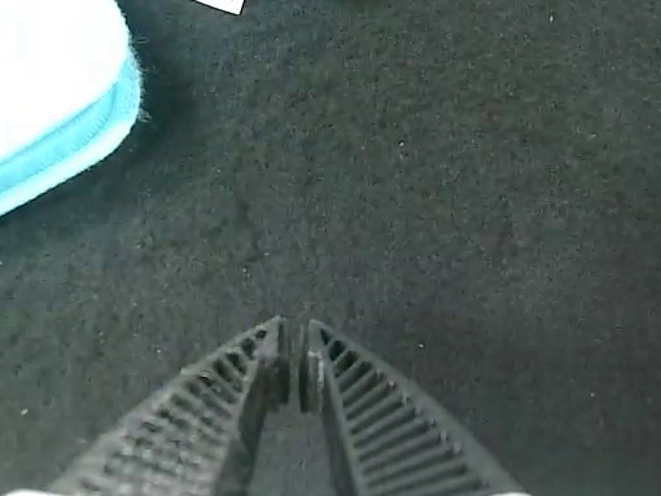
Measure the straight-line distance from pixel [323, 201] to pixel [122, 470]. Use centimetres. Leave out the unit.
11
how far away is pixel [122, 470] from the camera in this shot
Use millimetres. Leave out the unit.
87
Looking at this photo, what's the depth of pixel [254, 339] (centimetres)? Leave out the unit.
12
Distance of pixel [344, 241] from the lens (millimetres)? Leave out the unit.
180
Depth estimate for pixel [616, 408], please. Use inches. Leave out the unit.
6
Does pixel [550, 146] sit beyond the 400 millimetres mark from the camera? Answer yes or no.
no
